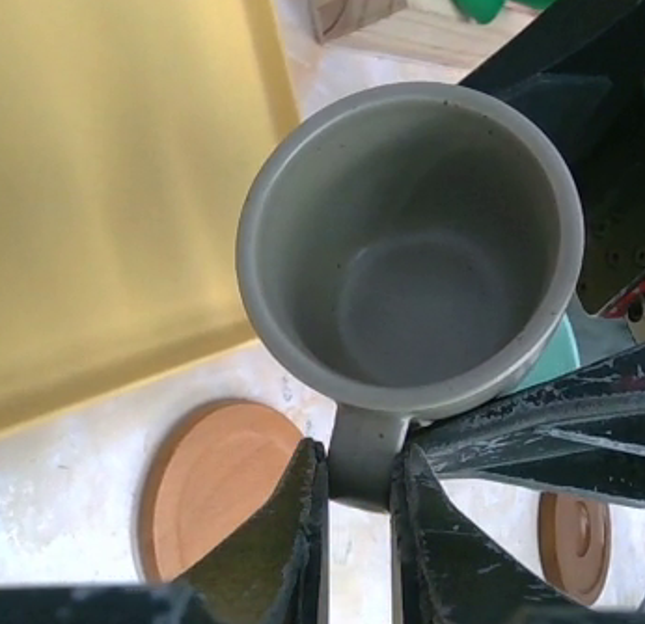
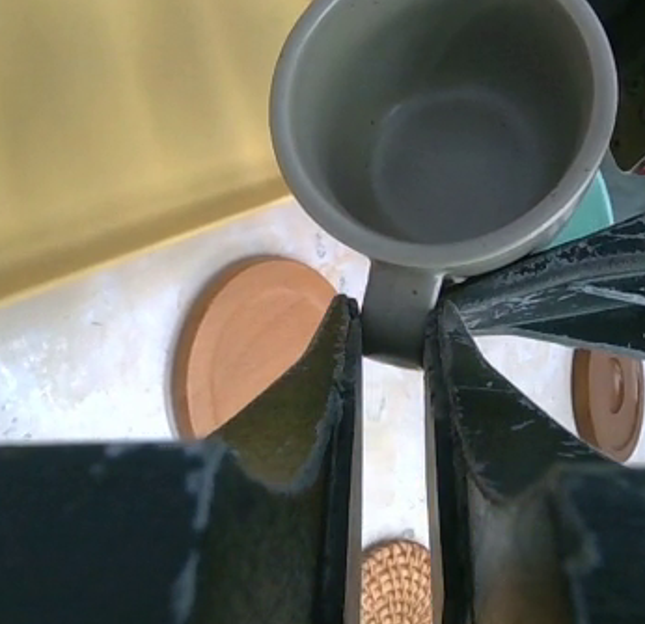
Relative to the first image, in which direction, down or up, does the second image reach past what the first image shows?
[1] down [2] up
1
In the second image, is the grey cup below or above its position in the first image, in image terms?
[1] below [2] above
2
